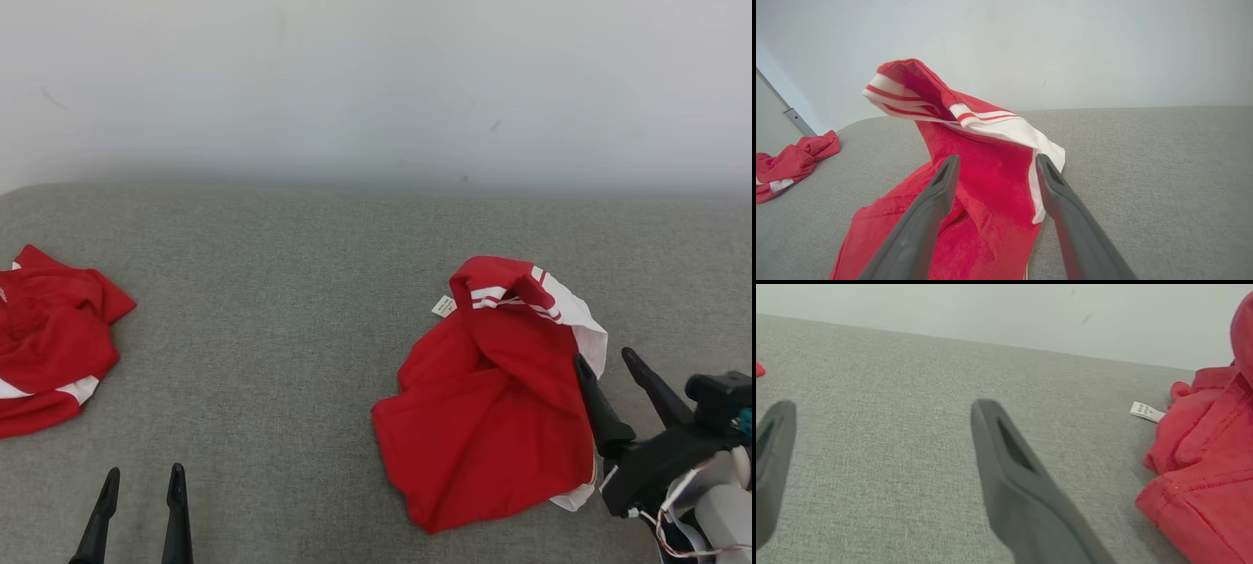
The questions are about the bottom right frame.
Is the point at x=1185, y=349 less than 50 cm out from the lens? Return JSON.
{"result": false}

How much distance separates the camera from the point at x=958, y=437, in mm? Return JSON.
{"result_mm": 298}

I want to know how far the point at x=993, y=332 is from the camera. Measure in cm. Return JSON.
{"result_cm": 64}

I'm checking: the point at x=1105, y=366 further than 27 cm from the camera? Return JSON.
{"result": true}

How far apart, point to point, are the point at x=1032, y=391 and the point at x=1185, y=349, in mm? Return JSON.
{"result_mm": 416}

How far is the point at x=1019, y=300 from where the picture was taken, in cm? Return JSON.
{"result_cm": 62}

